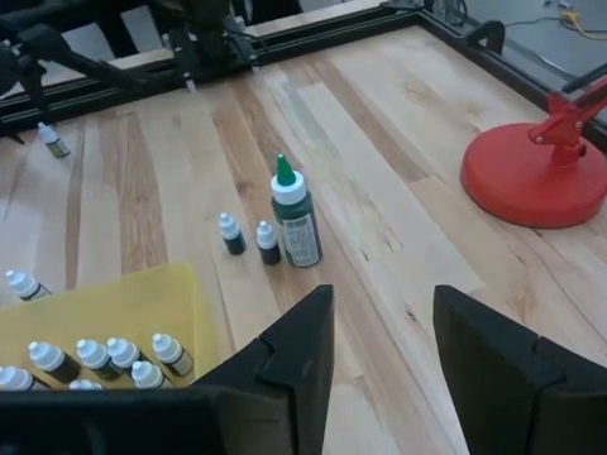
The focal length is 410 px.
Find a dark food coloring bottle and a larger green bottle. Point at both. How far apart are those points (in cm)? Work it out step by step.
Dark food coloring bottle: at (49, 359), depth ~ 30.9 cm
Larger green bottle: at (291, 201), depth ~ 33.3 cm
Gap across the image ~ 21.8 cm
Depth gap = 33.3 - 30.9 = 2.4 cm
Total distance = sqrt(gap across the image**2 + depth gap**2) = sqrt(21.8**2 + 2.4**2) = 21.9 cm
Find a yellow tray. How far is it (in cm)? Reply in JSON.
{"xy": [154, 302], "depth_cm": 33.3}
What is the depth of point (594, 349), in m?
0.317
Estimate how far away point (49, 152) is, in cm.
56.8
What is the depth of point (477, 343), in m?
0.078
